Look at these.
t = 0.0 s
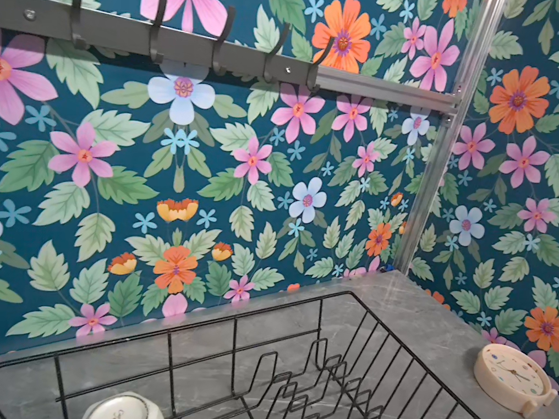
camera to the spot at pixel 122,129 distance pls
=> Looks like 52.9 cm.
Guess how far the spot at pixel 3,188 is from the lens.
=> That's 48.7 cm.
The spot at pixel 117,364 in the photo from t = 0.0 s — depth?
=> 53.3 cm, roughly.
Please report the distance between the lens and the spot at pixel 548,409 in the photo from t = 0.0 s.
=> 55.9 cm from the camera.
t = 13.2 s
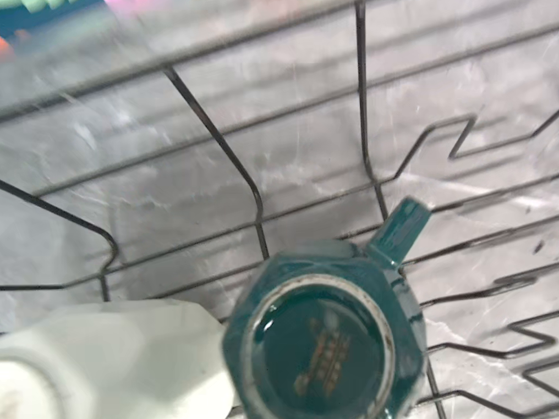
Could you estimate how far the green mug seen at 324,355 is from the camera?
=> Estimated at 10.5 cm.
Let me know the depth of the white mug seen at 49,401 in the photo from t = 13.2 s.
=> 12.1 cm.
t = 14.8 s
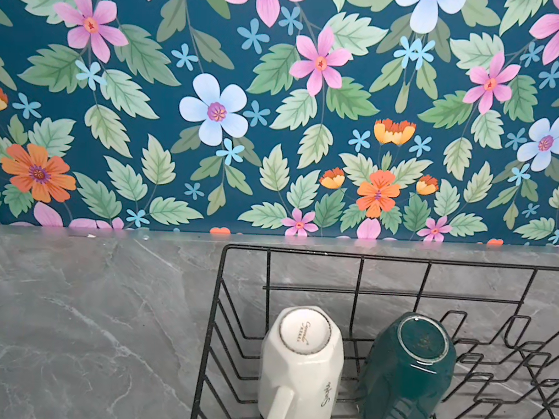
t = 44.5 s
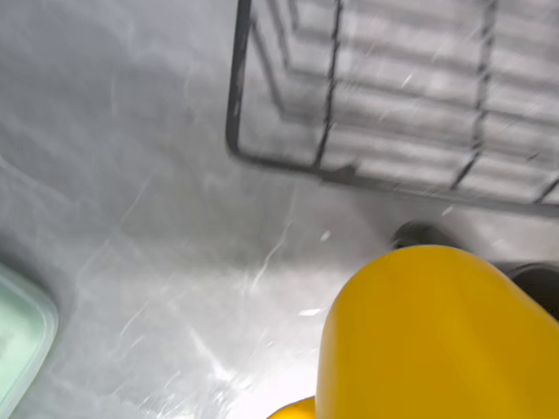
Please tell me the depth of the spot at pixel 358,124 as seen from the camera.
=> About 27.5 cm from the camera.
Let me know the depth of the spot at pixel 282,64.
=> Close to 27.7 cm.
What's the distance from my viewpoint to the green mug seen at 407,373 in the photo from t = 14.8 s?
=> Roughly 29.0 cm from the viewpoint.
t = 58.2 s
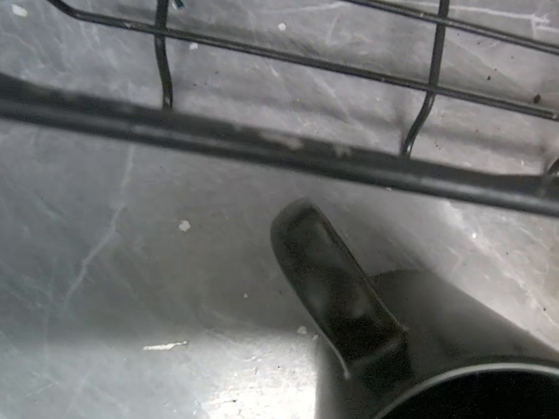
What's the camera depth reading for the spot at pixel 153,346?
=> Roughly 17.0 cm.
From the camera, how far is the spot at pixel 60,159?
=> About 17.4 cm.
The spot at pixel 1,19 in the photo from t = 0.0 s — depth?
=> The camera is 40.2 cm from the spot at pixel 1,19 in the photo from t = 0.0 s.
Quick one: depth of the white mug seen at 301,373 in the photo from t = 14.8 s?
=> Depth: 29.0 cm.
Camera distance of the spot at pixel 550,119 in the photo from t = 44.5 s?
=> Estimated at 28.5 cm.
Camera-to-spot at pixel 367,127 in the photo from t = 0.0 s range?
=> Close to 73.9 cm.
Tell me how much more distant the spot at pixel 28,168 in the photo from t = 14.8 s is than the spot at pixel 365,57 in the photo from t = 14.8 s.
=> The gap is 8.8 cm.
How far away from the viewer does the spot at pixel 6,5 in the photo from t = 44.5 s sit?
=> Somewhere near 27.0 cm.
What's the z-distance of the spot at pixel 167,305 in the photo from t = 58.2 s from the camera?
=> About 17.1 cm from the camera.
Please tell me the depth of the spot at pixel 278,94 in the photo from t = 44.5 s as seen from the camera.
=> Roughly 27.4 cm.
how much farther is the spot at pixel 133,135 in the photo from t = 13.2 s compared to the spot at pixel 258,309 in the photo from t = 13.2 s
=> Something like 18.9 cm.
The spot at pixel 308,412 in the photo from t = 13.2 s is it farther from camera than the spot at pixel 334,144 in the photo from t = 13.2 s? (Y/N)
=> N.
